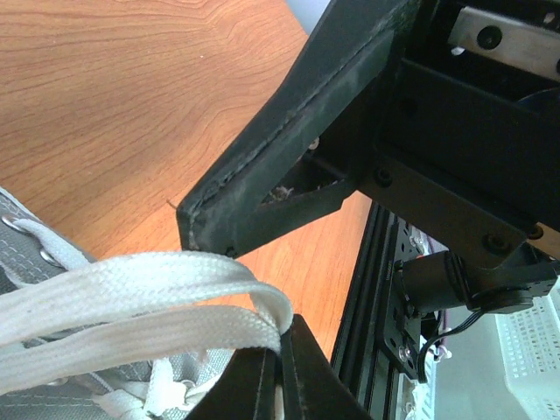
From the lens, pixel <409, 66> is about 9.5 cm away.
Between pixel <395, 393> and pixel <241, 211>, the one lying at greater depth is pixel <395, 393>.
Pixel <404, 328> has a depth from the camera of 35.3 cm.
In this image, the depth of pixel <429, 66> is roughly 9.6 cm.
Going straight from pixel <429, 66> to pixel <409, 66> covers 0.6 cm.
The estimated depth of pixel <540, 122> from the camera is 8.2 cm.
